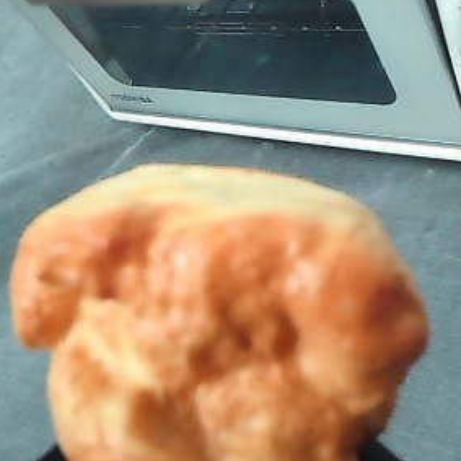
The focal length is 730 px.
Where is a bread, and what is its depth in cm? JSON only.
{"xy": [230, 313], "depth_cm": 8.1}
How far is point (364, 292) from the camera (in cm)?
8.1
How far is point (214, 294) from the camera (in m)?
0.080
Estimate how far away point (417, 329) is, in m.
0.086
